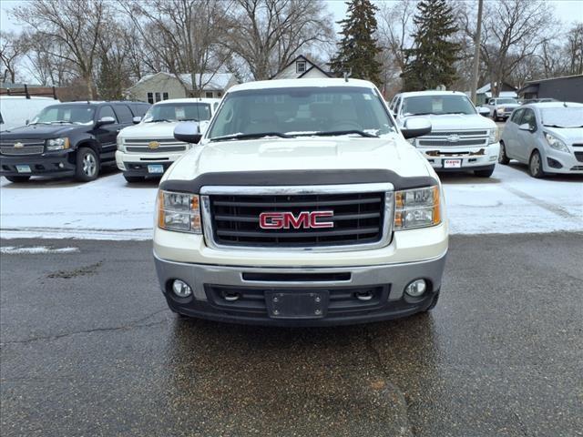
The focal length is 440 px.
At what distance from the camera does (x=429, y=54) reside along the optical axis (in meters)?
42.6

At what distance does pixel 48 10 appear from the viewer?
121 ft

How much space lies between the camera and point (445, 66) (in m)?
42.7

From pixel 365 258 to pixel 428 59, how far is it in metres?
45.0

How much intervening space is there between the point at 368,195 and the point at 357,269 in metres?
0.44

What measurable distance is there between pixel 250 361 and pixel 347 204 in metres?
1.26

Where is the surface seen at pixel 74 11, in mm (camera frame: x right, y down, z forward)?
(-18569, -17713, 37250)

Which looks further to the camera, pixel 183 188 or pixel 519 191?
pixel 519 191

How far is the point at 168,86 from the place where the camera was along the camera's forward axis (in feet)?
171

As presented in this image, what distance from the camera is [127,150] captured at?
934cm

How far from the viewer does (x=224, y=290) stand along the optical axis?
2.65 metres

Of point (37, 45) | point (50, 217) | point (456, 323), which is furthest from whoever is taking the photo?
point (37, 45)

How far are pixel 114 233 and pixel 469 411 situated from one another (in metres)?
5.28

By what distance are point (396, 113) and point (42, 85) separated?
233ft

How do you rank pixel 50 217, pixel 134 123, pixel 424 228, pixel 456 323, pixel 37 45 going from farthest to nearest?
pixel 37 45
pixel 134 123
pixel 50 217
pixel 456 323
pixel 424 228

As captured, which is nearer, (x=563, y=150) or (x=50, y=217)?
(x=50, y=217)

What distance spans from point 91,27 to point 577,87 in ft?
131

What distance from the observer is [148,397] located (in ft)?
8.55

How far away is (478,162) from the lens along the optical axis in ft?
29.6

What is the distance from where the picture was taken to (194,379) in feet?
9.08

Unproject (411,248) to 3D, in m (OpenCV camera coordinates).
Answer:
(0.70, 0.17, 2.56)

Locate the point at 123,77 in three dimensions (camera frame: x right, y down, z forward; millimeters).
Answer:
(-20234, -16944, 52469)
